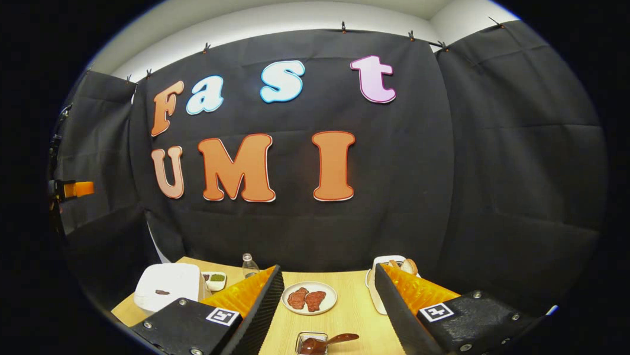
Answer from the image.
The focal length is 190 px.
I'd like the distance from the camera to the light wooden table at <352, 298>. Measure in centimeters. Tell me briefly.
The light wooden table at <352, 298> lies at roughly 51.4 cm from the camera.
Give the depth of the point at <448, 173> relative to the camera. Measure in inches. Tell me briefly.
Measured from the camera, the point at <448, 173> is 26.7 in away.
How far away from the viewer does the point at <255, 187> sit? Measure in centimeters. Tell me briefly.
The distance from the camera to the point at <255, 187> is 73.5 cm.
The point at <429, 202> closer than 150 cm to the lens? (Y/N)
Y.
